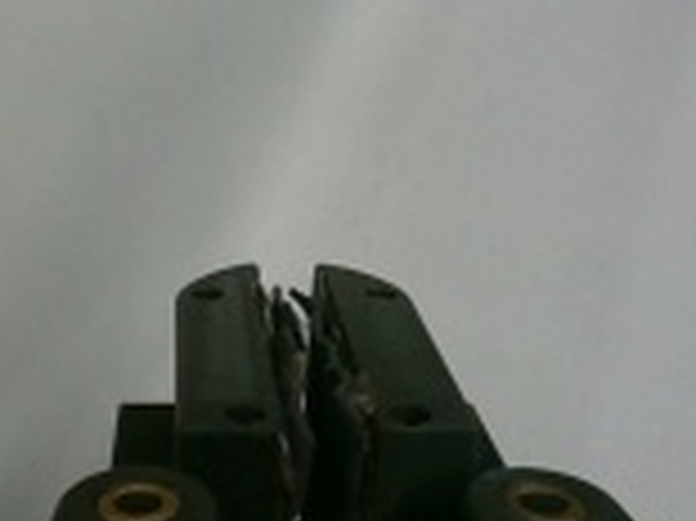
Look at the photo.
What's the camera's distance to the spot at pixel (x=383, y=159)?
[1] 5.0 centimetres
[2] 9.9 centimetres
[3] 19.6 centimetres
[3] 19.6 centimetres
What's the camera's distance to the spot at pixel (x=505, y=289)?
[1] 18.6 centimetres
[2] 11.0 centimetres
[1] 18.6 centimetres
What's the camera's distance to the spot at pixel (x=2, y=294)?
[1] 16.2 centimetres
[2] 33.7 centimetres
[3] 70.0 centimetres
[1] 16.2 centimetres
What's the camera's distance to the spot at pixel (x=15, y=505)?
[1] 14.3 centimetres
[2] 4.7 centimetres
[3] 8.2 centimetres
[1] 14.3 centimetres
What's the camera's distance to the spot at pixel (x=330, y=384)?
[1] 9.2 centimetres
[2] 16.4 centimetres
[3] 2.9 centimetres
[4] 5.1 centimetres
[1] 9.2 centimetres
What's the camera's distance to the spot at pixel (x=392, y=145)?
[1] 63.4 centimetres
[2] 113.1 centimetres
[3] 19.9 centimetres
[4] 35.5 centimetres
[3] 19.9 centimetres
